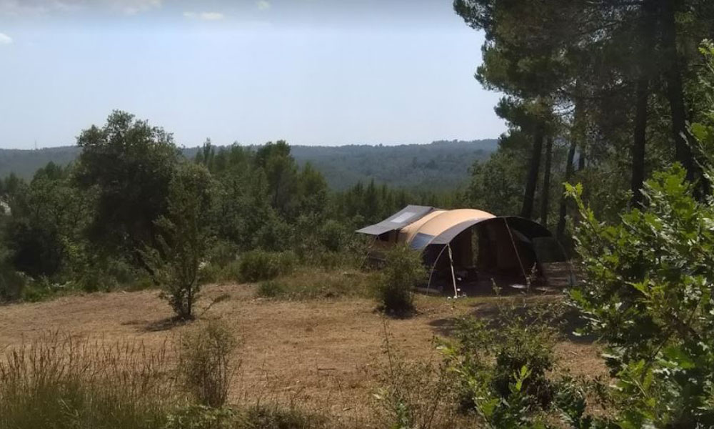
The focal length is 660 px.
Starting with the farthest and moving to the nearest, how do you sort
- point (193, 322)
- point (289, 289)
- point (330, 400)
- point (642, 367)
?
point (289, 289) → point (193, 322) → point (330, 400) → point (642, 367)

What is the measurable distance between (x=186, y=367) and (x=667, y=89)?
8.62 m

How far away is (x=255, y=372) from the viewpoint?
6191 mm

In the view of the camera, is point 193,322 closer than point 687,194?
No

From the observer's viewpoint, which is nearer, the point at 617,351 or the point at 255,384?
the point at 617,351

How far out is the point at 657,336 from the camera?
202 centimetres

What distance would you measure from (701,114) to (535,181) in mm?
17767

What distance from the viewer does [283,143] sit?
55.8m

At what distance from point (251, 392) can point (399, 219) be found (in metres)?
10.8

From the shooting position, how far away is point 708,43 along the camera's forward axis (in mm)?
2168

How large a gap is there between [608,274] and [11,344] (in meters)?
8.21

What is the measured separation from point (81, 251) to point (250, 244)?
914cm

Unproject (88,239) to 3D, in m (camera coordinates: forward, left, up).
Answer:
(22.31, 9.09, -0.86)

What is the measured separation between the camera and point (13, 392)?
399 centimetres

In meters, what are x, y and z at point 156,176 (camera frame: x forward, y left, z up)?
(21.33, 6.49, 1.21)

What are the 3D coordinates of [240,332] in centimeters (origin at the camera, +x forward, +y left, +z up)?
(838, 148, -150)

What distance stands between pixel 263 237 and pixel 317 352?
92.6 feet

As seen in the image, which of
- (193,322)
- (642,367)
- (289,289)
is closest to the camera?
(642,367)

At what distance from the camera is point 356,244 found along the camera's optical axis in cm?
1611

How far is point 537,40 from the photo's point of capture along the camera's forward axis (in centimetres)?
1078

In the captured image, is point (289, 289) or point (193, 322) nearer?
point (193, 322)

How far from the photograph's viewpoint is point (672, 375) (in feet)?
5.28

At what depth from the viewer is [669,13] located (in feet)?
31.0
